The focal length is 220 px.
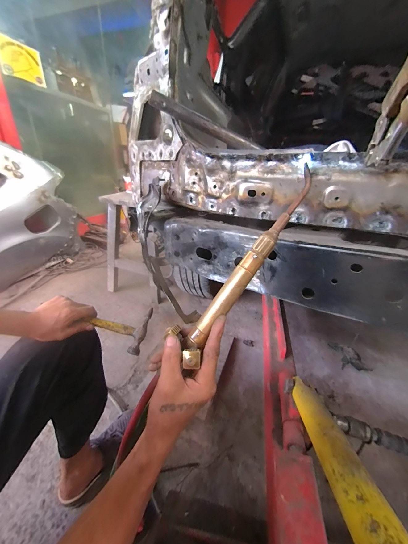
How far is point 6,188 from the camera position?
1328 mm

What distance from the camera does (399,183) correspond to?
0.29 meters

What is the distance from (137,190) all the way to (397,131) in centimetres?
56.7

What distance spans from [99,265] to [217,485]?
4.998 ft

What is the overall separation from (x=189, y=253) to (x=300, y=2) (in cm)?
174.2

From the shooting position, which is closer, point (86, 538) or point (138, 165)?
point (86, 538)

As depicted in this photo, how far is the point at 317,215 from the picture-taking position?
0.34 m

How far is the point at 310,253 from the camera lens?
0.33m

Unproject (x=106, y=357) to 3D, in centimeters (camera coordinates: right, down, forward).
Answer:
(-44.3, 38.9, 98.3)

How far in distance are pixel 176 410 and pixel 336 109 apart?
158.9 centimetres

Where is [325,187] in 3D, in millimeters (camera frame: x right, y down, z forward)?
(180, -125, 321)

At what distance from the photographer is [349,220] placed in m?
0.33

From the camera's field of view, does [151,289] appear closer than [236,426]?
No

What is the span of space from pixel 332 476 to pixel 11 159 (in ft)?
6.55

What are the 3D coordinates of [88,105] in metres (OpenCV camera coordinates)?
(-1.108, -1.589, 2.070)

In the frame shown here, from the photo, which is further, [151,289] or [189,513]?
[151,289]

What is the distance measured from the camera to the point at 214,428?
74.9cm

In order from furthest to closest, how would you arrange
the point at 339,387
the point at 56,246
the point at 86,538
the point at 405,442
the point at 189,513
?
the point at 56,246
the point at 339,387
the point at 189,513
the point at 405,442
the point at 86,538

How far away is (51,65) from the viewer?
174.0 cm

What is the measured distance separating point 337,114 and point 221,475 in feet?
5.56

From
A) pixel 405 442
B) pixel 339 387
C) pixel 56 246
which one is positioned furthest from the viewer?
pixel 56 246

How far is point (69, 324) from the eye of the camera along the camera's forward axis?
457 mm

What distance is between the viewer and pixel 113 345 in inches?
40.65
